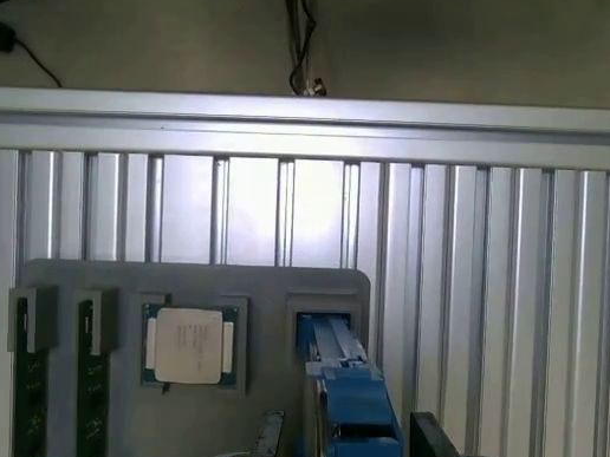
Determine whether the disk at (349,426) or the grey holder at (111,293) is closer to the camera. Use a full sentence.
Of the disk at (349,426) and the grey holder at (111,293), the one in front from the camera's view is the disk.
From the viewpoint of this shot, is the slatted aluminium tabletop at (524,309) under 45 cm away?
yes
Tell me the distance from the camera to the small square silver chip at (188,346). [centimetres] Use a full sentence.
From where the picture was taken, the small square silver chip at (188,346) is about 25 cm away.
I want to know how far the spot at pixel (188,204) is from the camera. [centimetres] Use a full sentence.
By my estimate, the spot at pixel (188,204) is 28 cm from the camera.
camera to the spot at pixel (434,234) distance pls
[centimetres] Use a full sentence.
The image puts the spot at pixel (434,234) at a depth of 28 cm.
